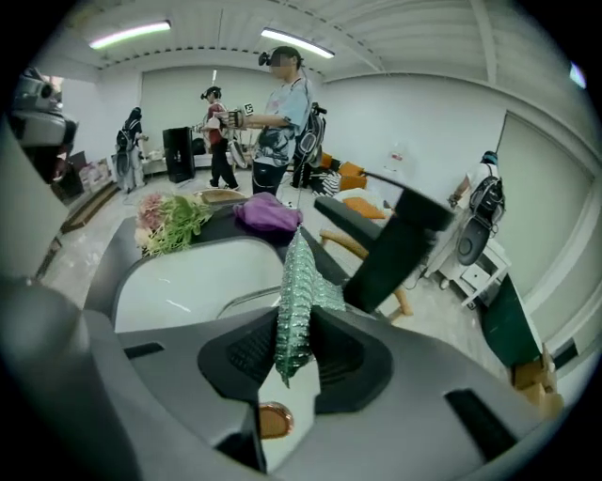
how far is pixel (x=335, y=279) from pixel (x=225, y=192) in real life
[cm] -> approx. 130 cm
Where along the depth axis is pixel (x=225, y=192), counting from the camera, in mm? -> approx. 1170 mm
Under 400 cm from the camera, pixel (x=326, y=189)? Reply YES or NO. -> YES
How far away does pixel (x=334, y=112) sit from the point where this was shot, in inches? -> approx. 107 in
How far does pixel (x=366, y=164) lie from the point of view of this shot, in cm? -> approx. 251 cm
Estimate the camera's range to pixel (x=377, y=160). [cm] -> approx. 228 cm
